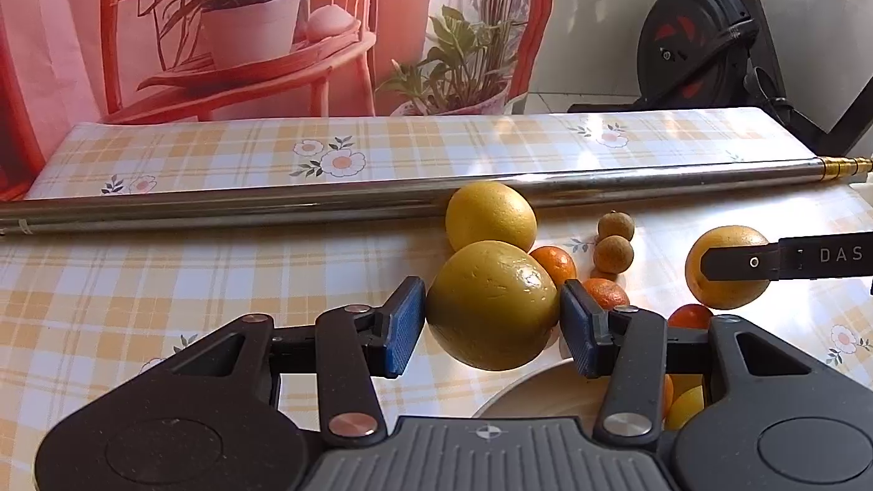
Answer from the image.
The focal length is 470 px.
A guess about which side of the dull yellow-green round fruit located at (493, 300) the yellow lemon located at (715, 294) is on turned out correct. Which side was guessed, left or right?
right
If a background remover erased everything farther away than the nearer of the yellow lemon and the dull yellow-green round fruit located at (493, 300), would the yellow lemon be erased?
yes
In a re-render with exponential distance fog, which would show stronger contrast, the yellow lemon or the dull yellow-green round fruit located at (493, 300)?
the dull yellow-green round fruit
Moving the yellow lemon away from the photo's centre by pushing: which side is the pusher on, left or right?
left
